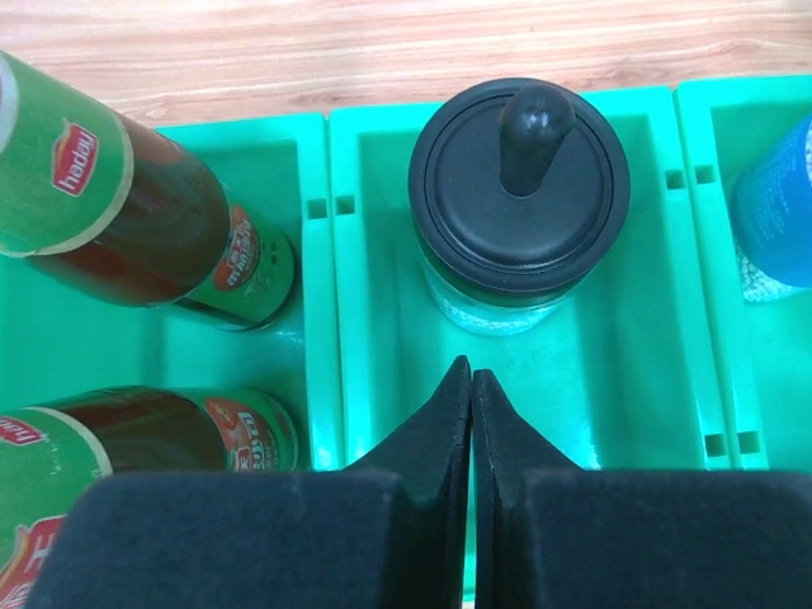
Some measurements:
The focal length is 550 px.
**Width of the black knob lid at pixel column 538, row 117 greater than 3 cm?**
no

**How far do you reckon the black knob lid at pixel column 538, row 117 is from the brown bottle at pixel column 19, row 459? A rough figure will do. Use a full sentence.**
Between the black knob lid at pixel column 538, row 117 and the brown bottle at pixel column 19, row 459, the distance is 12 cm.

